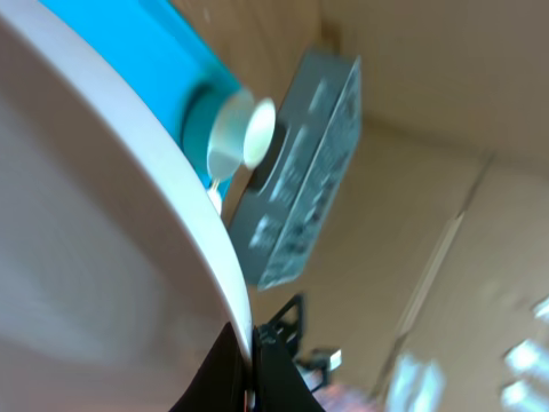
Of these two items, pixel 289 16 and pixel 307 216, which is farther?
pixel 307 216

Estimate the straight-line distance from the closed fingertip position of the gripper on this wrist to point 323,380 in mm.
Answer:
575

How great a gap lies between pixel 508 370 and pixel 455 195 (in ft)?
1.587

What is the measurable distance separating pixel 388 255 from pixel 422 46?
24.14 inches

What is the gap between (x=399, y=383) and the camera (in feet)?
3.523

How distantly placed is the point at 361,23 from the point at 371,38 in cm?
4.6

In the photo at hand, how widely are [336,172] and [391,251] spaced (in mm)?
286

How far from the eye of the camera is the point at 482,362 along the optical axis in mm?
1034

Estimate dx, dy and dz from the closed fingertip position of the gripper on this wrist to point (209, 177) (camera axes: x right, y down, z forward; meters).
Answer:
(-0.074, -0.069, 0.369)

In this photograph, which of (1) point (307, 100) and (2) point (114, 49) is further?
(1) point (307, 100)

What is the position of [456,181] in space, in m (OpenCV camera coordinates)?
(0.523, -0.071, 1.104)

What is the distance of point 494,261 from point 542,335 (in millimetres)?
214

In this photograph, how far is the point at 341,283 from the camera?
1.159m

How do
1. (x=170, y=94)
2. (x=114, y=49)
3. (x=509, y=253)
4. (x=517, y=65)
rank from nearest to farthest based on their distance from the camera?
(x=114, y=49)
(x=170, y=94)
(x=517, y=65)
(x=509, y=253)

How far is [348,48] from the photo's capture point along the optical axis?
843 mm

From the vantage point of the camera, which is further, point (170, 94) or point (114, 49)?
point (170, 94)

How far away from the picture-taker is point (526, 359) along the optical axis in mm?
1010

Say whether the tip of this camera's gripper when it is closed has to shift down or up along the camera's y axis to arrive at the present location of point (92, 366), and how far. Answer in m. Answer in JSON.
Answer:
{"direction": "down", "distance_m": 0.024}

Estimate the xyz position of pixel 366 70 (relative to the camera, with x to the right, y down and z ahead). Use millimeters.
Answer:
(220, -327, 913)

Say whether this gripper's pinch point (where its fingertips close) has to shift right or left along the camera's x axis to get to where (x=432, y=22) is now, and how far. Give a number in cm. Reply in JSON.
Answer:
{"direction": "right", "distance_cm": 27.4}

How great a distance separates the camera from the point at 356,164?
1189 millimetres

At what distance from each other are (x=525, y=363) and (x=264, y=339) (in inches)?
47.29

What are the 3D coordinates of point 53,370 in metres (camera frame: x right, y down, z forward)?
(-0.083, 0.061, 0.132)

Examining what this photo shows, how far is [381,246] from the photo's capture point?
3.744 ft

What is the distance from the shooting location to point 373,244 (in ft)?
3.768

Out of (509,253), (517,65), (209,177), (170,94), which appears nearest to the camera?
(170,94)

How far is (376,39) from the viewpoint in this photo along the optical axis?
29.96 inches
